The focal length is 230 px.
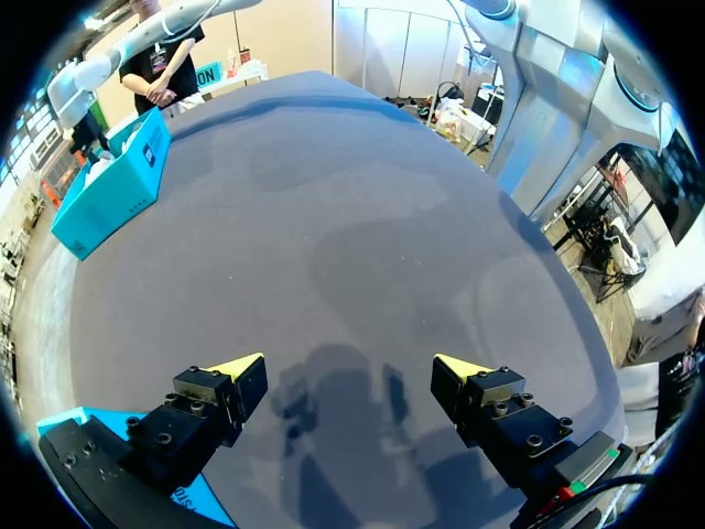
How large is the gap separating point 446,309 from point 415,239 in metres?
0.10

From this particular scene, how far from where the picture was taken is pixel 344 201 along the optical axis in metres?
0.34

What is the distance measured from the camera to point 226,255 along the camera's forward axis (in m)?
0.29

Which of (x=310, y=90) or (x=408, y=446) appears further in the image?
(x=310, y=90)

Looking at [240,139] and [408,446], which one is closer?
[408,446]

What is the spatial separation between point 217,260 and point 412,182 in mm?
326

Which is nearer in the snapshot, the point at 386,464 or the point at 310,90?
the point at 386,464

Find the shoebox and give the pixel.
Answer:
(110, 187)

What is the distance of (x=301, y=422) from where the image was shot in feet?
0.64

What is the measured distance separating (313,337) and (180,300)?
193 millimetres

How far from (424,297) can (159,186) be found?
57.2 centimetres

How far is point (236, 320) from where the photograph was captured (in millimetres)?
244

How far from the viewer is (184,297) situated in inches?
10.00

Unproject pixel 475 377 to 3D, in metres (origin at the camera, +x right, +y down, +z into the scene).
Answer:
(0.047, 0.041, 0.072)

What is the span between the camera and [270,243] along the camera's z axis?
29.7 cm

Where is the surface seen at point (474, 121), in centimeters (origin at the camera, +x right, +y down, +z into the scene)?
(119.3, -143.0, 167.9)

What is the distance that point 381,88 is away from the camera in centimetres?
194.1

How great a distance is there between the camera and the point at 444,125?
1.81 metres
